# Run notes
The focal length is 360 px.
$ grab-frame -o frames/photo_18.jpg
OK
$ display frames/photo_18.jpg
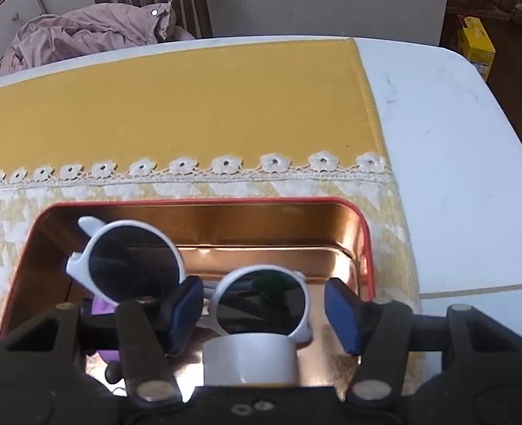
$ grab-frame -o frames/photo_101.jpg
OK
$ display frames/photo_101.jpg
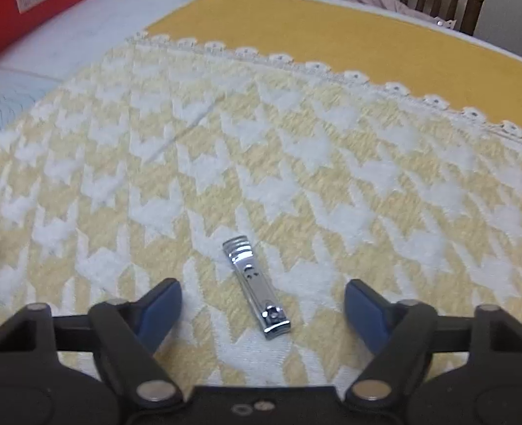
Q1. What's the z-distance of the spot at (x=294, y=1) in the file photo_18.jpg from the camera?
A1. The spot at (x=294, y=1) in the file photo_18.jpg sits about 95.2 cm away.

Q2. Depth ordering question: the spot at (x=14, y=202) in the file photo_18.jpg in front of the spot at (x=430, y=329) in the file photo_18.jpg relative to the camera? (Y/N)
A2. N.

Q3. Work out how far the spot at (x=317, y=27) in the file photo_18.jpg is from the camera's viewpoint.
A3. Roughly 102.3 cm.

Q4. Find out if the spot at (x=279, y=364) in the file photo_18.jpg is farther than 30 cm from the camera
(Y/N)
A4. N.

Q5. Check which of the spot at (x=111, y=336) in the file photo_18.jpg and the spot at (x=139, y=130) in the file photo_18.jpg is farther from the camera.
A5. The spot at (x=139, y=130) in the file photo_18.jpg is more distant.

